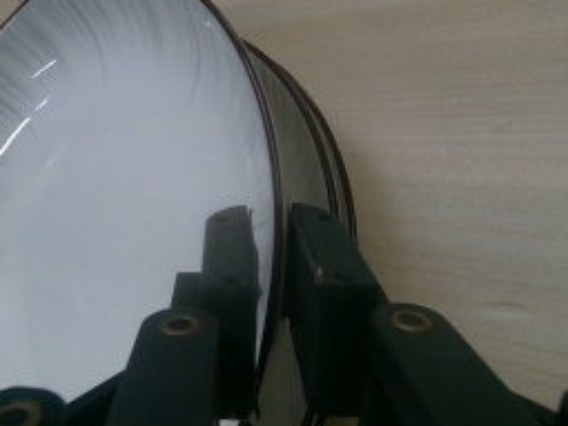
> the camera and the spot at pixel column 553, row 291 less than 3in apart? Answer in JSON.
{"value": false}
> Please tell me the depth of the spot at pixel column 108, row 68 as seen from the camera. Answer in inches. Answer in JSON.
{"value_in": 7.0}
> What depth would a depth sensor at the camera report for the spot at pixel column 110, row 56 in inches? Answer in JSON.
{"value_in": 6.9}
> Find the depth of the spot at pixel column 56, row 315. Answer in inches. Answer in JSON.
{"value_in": 7.2}
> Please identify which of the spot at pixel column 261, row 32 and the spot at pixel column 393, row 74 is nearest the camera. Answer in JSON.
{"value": "spot at pixel column 393, row 74"}
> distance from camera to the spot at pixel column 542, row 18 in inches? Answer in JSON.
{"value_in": 5.8}
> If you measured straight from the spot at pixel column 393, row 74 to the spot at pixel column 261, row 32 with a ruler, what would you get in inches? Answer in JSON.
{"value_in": 2.5}
